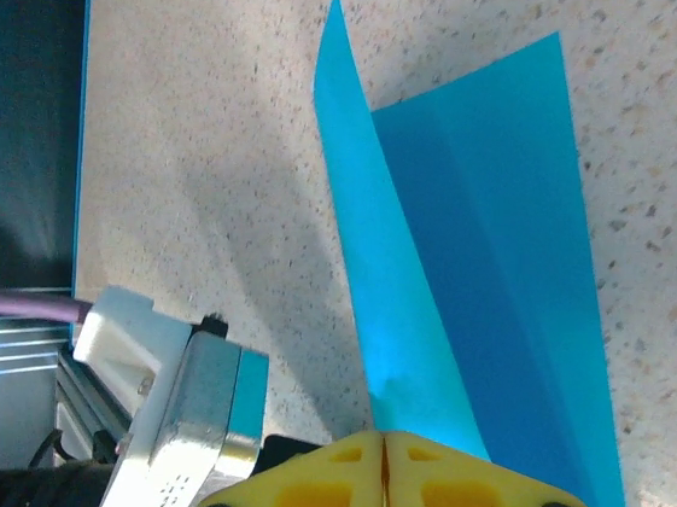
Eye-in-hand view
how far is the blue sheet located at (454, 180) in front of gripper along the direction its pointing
approximately 11.3 cm
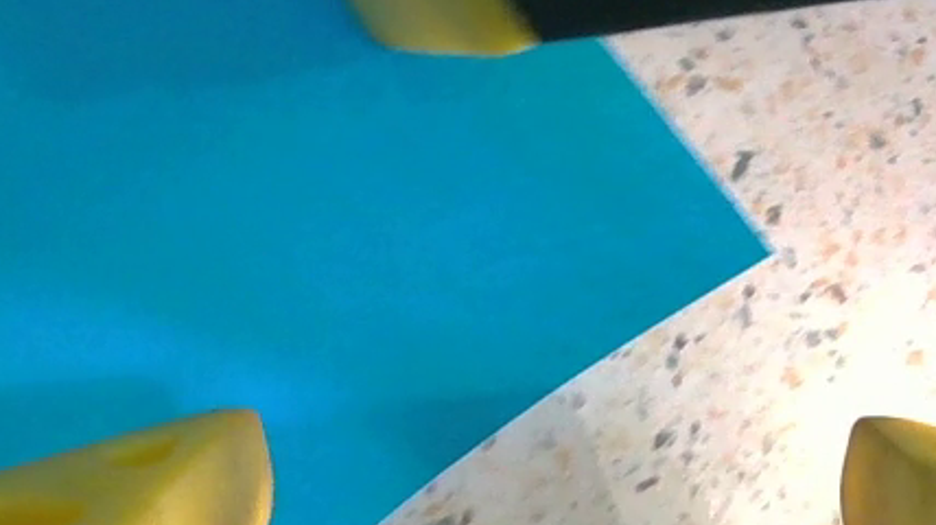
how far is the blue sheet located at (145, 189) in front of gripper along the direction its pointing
approximately 2.5 cm
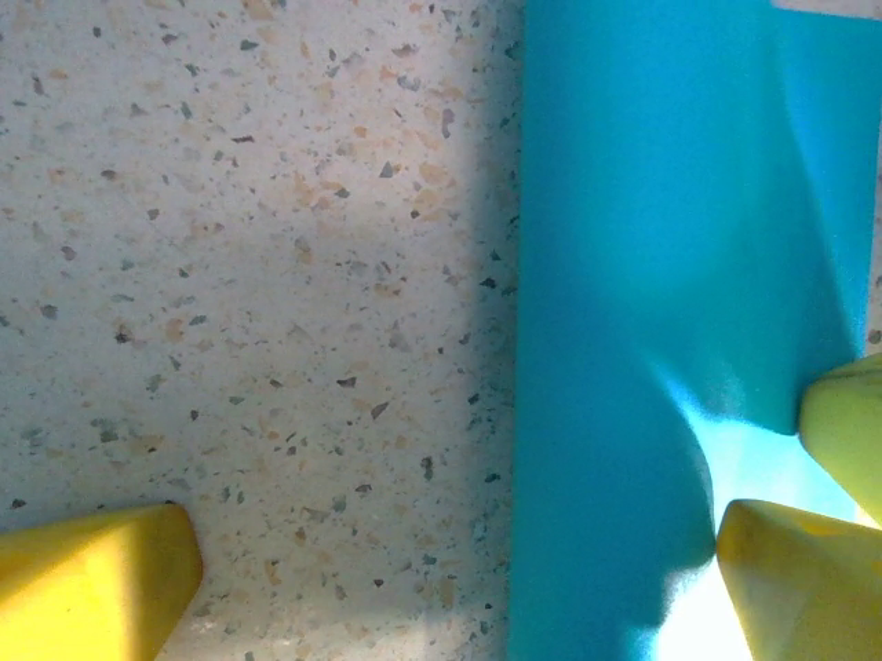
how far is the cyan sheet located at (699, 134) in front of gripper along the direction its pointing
approximately 4.0 cm
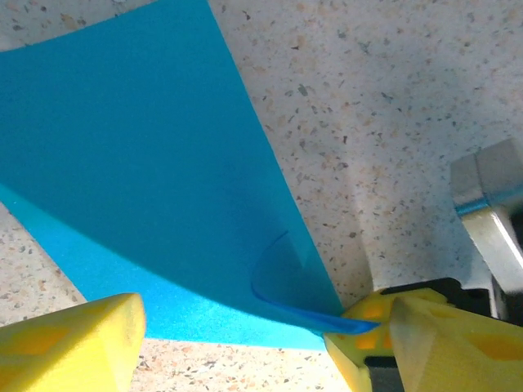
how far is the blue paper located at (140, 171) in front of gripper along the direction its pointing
approximately 4.2 cm
